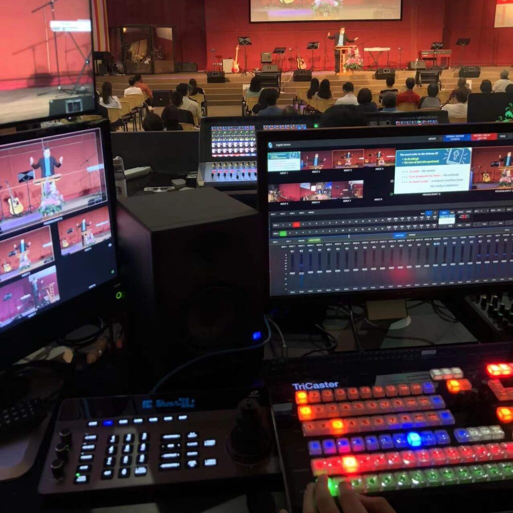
which nearer the point at (433, 178) vs the yamaha device at (237, 148): The point at (433, 178)
the monitor stand at (389, 313) depth estimate: 2.06 meters
the point at (78, 219) distance from lens: 1.87 meters
Euclidean distance the monitor stand at (389, 313) to the yamaha device at (237, 148): 1.67 meters
